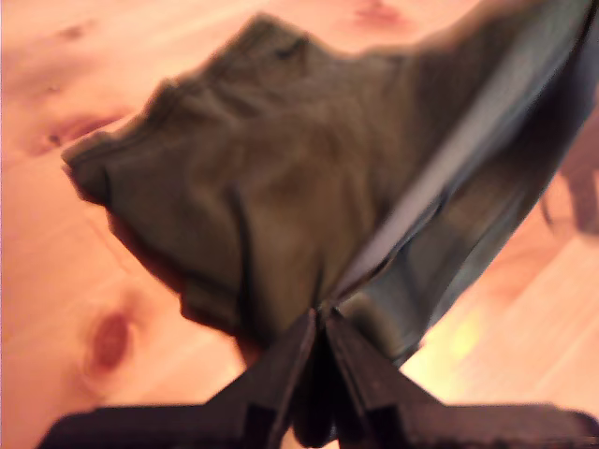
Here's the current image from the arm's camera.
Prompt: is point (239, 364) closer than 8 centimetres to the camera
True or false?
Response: False

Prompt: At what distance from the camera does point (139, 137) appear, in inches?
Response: 10.0 inches

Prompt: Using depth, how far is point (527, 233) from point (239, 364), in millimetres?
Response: 189 millimetres

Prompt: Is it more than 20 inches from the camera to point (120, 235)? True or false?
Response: False

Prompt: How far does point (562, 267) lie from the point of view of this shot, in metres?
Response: 0.254 metres

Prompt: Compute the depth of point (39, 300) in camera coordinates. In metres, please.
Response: 0.207 metres

